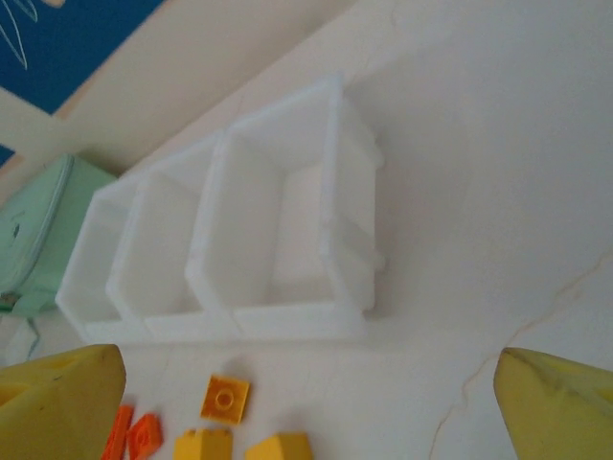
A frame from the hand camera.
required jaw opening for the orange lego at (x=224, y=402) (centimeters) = 3.1
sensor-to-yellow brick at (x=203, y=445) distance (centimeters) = 27.2
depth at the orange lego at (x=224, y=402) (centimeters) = 29.4
